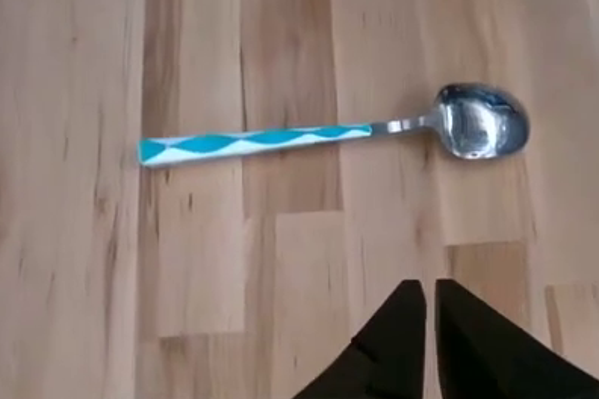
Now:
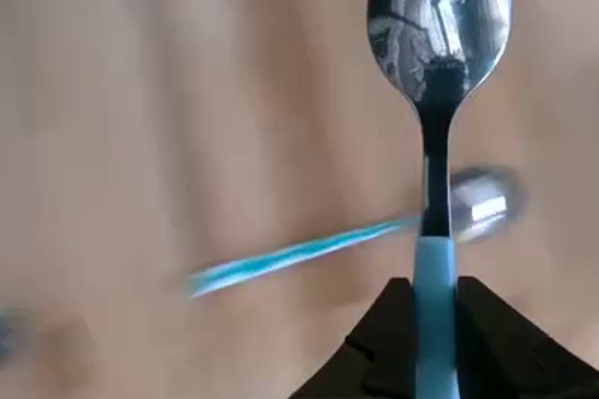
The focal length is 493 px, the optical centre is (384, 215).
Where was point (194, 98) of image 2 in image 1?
out of view
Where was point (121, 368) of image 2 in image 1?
[42, 231]
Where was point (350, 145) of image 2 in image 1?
[344, 42]
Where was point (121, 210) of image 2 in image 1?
[86, 69]
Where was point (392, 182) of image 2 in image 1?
[386, 86]
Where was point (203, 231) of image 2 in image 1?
[166, 103]
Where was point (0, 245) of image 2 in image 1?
out of view
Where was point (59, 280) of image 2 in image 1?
[3, 127]
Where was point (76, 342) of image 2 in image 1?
[2, 194]
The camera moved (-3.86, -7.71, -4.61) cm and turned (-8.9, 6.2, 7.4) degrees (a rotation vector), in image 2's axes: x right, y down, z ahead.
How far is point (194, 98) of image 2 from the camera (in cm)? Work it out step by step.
Match in image 1: out of view, so can't triangulate
Depth ~ 25.0 cm
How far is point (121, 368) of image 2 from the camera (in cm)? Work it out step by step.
Match in image 1: (42, 231)
Lens distortion: small
Without the rotation = (42, 231) rotated by (8.9, -6.2, -7.4) degrees = (-43, 204)
Shift in x = -43 - 121 = -164 px
Pixels from centre = -43 - 384 = -427 px
Depth = (focal length * move right - pixels from centre * move ahead) / shift = (493 * (-3.86) - (-427) * (-4.61)) / (-164) = (-1902.98 - 1968.47) / (-164) = -3871.45 / (-164) = 23.6 cm
